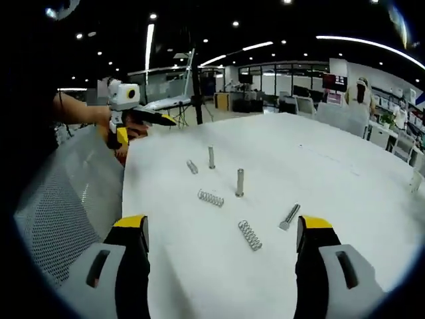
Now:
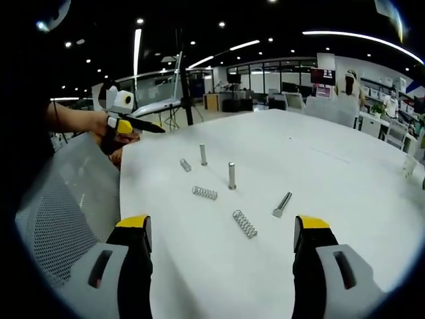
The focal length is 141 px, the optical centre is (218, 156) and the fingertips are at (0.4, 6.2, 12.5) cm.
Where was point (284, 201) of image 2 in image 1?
[291, 213]
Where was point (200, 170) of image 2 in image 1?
[208, 173]
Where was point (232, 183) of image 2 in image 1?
[240, 191]
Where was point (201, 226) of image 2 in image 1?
[205, 234]
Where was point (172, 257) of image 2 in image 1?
[169, 256]
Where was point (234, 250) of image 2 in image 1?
[238, 263]
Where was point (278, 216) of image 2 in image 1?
[285, 228]
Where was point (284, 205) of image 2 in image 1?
[292, 218]
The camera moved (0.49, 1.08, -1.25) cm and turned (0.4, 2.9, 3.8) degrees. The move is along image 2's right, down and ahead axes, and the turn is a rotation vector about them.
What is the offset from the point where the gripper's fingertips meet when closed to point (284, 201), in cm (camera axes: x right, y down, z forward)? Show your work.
Match in image 1: (291, 213)
Lens distortion: too large to triangulate
Depth by eye ~ 22.3 cm
Right of the camera ~ 11.7 cm
Down from the camera ~ 8.0 cm
Offset = (right, down, depth) - fingertips = (11.7, 8.0, 22.3) - (0.4, 6.2, 12.5) = (11.3, 1.8, 9.8) cm
If I closed now, would that point be between the fingertips? no
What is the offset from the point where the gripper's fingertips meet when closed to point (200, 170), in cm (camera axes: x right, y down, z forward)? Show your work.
Match in image 1: (208, 173)
Lens distortion: small
With the camera's turn undone = (208, 173) rotated by (-0.4, -2.9, -3.8) degrees = (202, 175)
Parallax in y = 175 - 170 = 5 px, too small to triangulate
Depth by eye ~ 35.4 cm
Right of the camera = (x - centre x) * depth / focal length = (200 - 218) * 35.4 / 141 = -4.5 cm
Down from the camera = (y - centre y) * depth / focal length = (170 - 156) * 35.4 / 141 = 3.5 cm
Offset = (right, down, depth) - fingertips = (-4.5, 3.5, 35.4) - (0.4, 6.2, 12.5) = (-4.9, -2.7, 22.9) cm
If I closed now, would that point be between the fingertips? no
